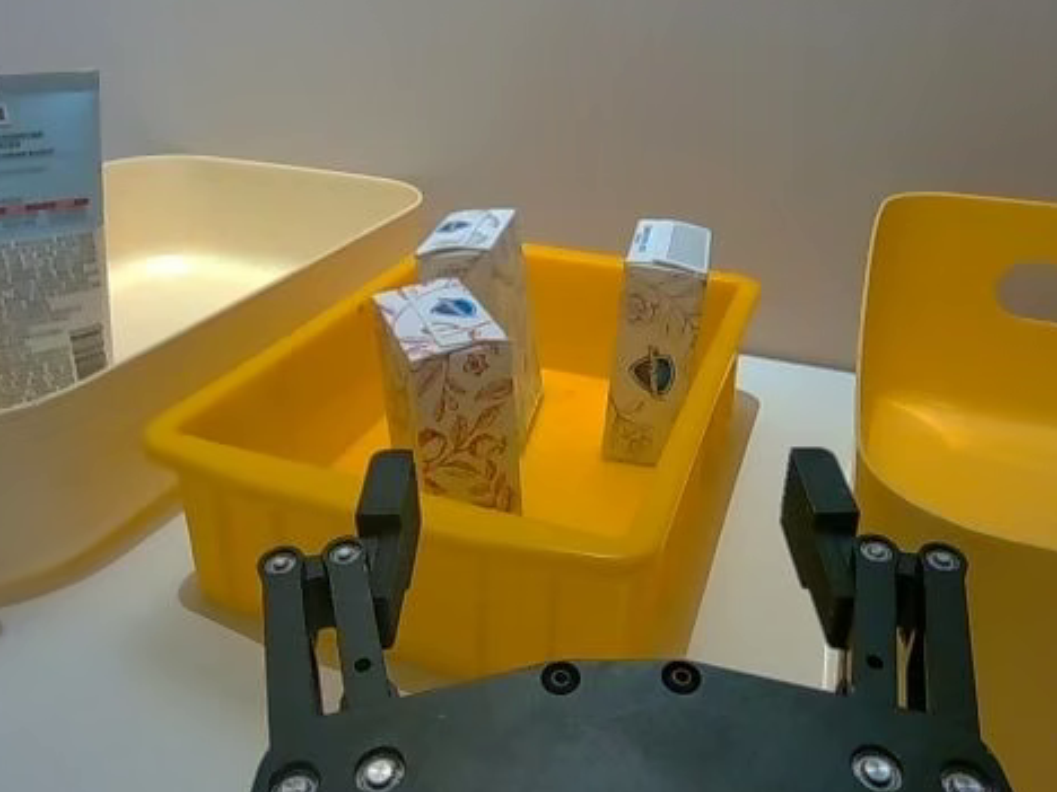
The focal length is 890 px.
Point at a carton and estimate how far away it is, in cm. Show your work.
Location: (667, 265)
Opposite edges: (641, 463), (672, 222)
Size in the image = √((672 - 641)² + (463 - 222)²) = 243 px
Real size ≈ 11.1 cm
Depth = focal length · real size / size in the image = 890 · 11.1 / 243 = 40.7 cm
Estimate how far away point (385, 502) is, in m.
0.159
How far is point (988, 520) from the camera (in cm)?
38.8
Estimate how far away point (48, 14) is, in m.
0.638
